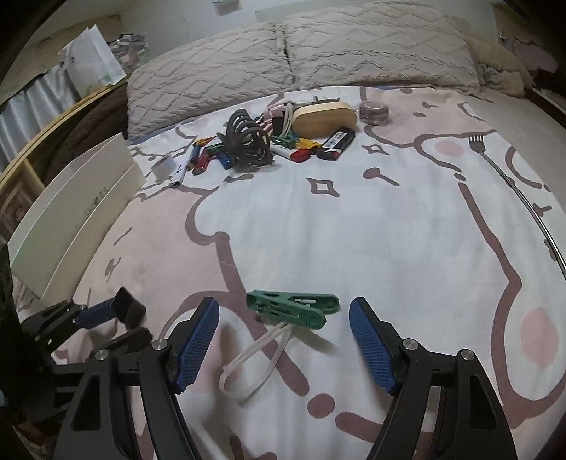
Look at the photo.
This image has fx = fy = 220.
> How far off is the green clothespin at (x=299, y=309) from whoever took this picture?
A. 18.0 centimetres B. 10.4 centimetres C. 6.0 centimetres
B
